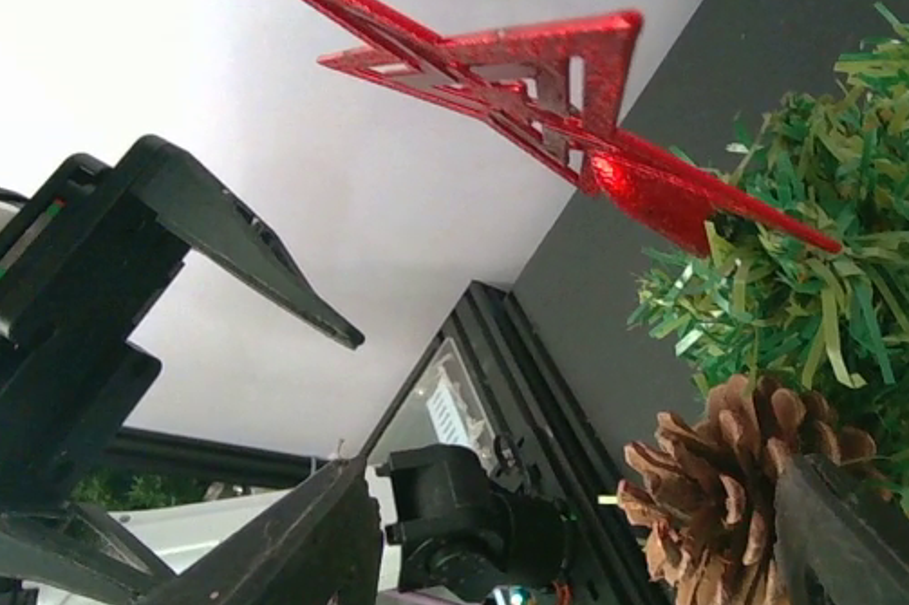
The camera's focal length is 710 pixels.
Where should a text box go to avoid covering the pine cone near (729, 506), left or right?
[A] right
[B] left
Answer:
[B] left
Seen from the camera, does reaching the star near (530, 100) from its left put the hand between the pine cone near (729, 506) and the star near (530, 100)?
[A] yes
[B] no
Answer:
[B] no
